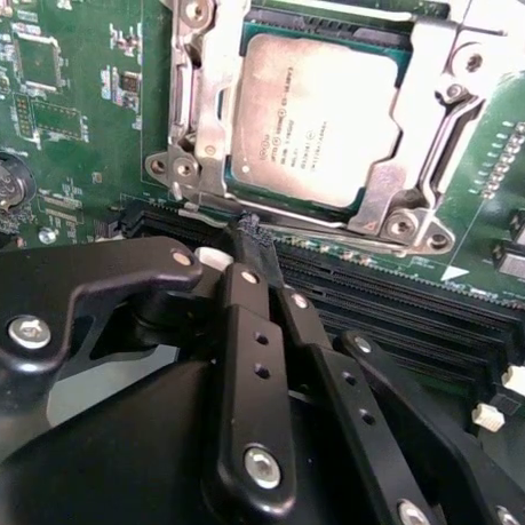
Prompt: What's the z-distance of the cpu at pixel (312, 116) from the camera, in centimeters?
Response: 12

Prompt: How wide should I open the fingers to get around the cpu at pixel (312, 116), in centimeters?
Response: 4

